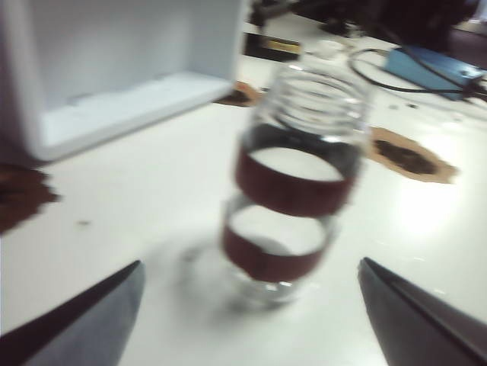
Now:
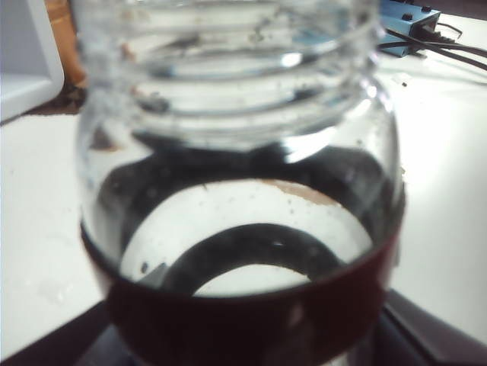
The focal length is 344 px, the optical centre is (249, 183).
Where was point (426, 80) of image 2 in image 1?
[473, 119]
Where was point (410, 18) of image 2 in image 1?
[467, 74]
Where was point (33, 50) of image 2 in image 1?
[225, 61]
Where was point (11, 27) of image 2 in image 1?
[217, 45]
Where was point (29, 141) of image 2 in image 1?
[219, 117]
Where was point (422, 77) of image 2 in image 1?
[470, 117]
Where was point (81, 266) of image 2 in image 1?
hidden
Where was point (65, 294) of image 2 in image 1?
hidden
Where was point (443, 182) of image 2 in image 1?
[484, 182]
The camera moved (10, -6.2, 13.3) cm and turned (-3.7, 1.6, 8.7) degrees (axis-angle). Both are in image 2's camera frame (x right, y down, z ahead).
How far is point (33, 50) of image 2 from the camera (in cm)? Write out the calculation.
Same point in image 1: (225, 61)
Lens distortion: small
With the camera's turn undone = (225, 61) rotated by (3.7, -1.6, -8.7) degrees = (194, 41)
Parallax in x = 194 - 33 = 161 px
Pixels from centre = 194 - 249 = -55 px
Depth = (focal length * move right - pixels from centre * move ahead) / parallax = (344 * 10 - (-55) * 13.3) / 161 = (3440 - (-731.5)) / 161 = 4171.5 / 161 = 25.9 cm
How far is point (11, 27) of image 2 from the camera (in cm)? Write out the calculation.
Same point in image 1: (217, 45)
Lens distortion: small
With the camera's turn undone = (217, 45) rotated by (3.7, -1.6, -8.7) degrees = (183, 25)
Parallax in x = 183 - 11 = 172 px
Pixels from centre = 183 - 249 = -66 px
Depth = (focal length * move right - pixels from centre * move ahead) / parallax = (344 * 10 - (-66) * 13.3) / 172 = (3440 - (-877.8)) / 172 = 4317.8 / 172 = 25.1 cm
